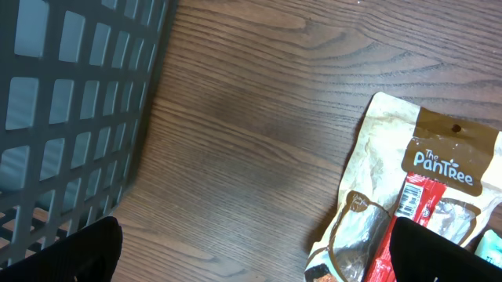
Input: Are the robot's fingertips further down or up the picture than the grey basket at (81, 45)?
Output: Down.
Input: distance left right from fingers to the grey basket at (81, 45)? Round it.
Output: Left: 9 centimetres.
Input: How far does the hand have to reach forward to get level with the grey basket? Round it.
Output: ~8 centimetres.
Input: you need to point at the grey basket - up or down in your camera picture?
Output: Up.
